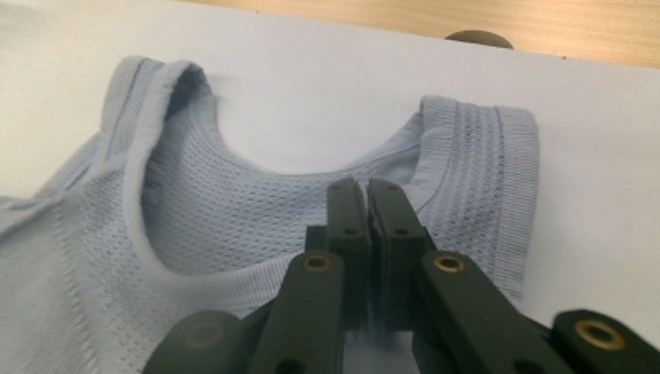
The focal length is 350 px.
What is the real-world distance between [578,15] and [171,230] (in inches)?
11.35

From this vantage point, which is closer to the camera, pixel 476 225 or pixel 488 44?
pixel 476 225

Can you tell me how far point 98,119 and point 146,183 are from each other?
84mm

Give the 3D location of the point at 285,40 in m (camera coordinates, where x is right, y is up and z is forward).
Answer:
(-0.030, 0.096, 0.229)

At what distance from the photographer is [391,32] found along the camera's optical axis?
22.1cm

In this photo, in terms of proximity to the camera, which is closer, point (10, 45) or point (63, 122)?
point (63, 122)

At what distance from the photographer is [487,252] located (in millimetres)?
101

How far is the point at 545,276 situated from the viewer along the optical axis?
5.26 inches

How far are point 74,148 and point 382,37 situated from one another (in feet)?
0.643

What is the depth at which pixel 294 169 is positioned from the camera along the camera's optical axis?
0.174m

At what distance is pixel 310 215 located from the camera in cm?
14.2

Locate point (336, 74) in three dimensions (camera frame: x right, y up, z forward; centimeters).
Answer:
(0.4, 6.6, 20.6)

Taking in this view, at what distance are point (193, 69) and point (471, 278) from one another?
180 mm

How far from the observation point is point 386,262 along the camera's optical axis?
77 millimetres

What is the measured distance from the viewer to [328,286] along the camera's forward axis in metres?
0.063

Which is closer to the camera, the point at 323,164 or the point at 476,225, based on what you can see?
the point at 476,225

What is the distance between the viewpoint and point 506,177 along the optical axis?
127 millimetres
